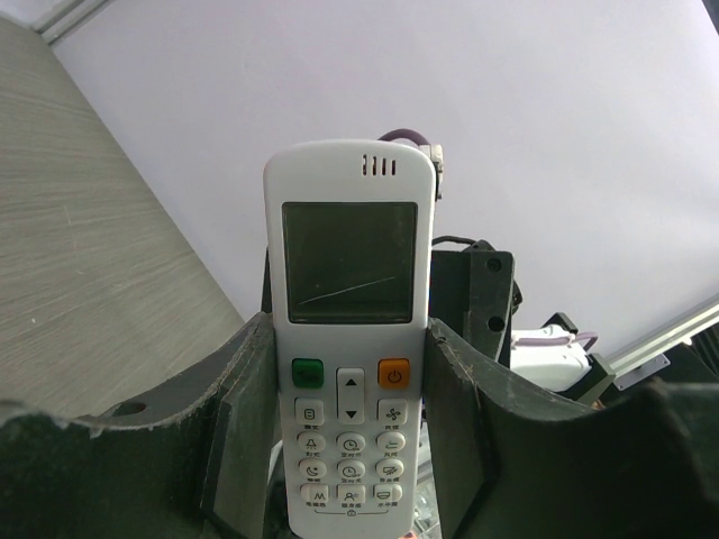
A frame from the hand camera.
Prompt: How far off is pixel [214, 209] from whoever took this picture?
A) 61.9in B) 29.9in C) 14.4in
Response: B)

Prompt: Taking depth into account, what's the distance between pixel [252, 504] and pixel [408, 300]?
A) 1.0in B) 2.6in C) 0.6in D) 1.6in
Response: B)

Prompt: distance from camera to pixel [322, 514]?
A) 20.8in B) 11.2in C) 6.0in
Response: C)

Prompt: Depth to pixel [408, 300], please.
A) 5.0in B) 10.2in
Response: A)

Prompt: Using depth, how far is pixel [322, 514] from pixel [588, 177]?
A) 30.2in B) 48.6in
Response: A)

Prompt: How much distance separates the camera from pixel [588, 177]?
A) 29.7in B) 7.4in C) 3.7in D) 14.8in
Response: A)

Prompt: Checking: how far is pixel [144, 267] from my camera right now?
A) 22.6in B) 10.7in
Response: A)

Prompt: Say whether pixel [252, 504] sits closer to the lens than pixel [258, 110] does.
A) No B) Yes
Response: B)

